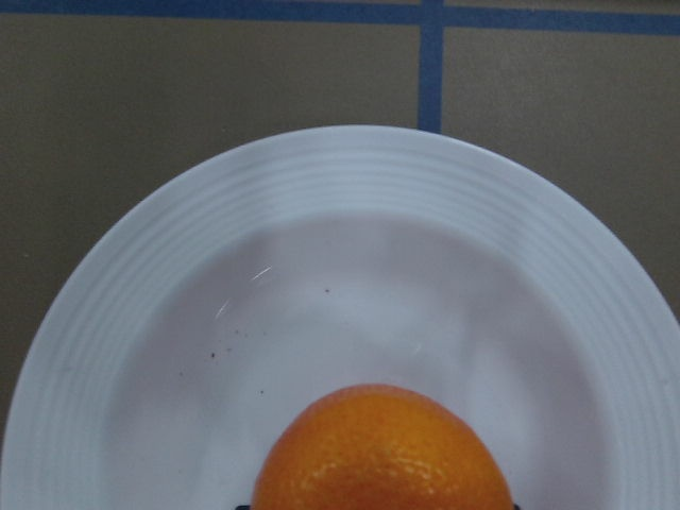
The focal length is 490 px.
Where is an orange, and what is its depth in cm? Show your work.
Location: (374, 446)
Edges: (273, 447), (485, 447)
Apparent size = 485 − 273 = 212 px
Real size ≈ 6.5 cm
Depth = focal length × real size ÷ apparent size = 490 × 6.5 ÷ 212 = 15.0 cm
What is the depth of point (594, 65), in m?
0.204
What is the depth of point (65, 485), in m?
0.162
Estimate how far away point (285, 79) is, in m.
0.205
